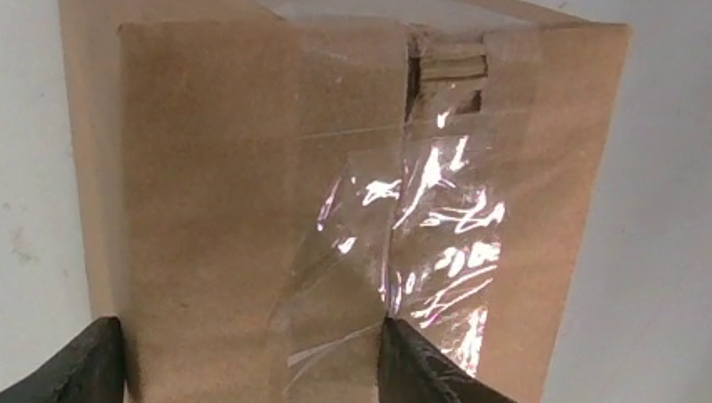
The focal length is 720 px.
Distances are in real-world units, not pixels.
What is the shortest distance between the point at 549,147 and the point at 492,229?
0.063 feet

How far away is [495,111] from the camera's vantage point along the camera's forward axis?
0.138 metres

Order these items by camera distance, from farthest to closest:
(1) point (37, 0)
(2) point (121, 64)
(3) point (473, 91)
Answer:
(1) point (37, 0)
(3) point (473, 91)
(2) point (121, 64)

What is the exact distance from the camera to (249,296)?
0.128 meters

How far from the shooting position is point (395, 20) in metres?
0.128

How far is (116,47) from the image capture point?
0.347 feet

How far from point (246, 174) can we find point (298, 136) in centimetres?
1.1

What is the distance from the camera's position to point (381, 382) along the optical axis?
13.8 centimetres

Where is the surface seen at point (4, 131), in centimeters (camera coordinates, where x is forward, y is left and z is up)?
(20.9, 10.7, 2.2)

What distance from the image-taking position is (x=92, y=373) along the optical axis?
0.357 ft

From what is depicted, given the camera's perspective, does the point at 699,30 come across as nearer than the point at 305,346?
No

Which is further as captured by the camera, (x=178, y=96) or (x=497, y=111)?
(x=497, y=111)

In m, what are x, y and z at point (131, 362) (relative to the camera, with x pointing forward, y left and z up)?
(0.129, 0.042, -0.030)

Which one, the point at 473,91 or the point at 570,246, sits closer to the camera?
the point at 473,91

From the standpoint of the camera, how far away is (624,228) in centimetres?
37.3

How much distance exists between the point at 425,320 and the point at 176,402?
53mm

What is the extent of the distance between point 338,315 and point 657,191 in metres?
0.281

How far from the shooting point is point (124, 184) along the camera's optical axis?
0.368 ft

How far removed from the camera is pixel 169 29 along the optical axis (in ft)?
0.345

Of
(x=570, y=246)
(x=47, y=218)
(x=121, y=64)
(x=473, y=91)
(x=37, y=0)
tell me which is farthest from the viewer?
(x=47, y=218)

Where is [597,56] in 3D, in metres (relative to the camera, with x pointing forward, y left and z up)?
(0.145, -0.045, 0.027)

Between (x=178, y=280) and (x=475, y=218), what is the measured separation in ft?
0.195

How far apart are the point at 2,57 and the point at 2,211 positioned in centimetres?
4.9
